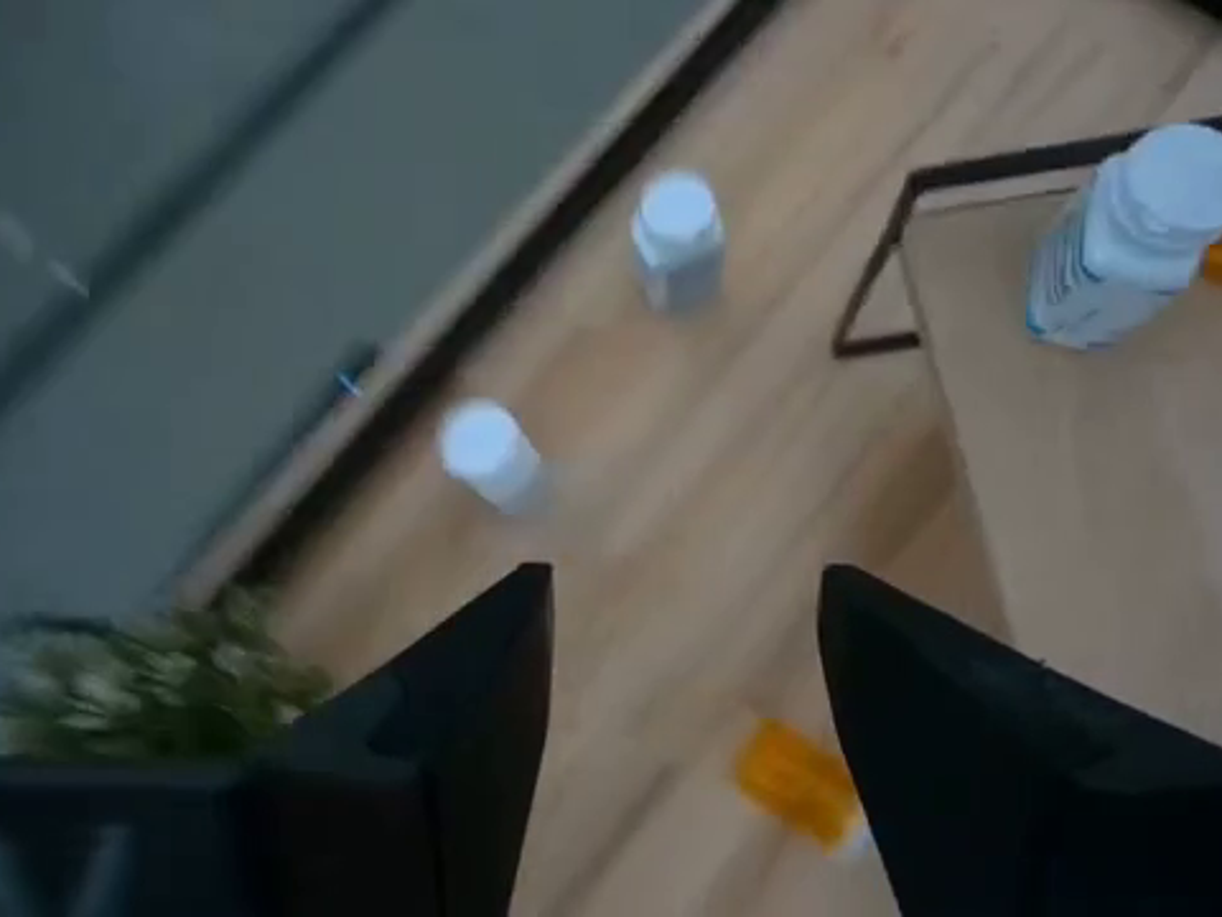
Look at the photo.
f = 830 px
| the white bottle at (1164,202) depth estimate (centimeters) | 25.6 |
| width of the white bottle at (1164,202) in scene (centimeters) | 4.6 |
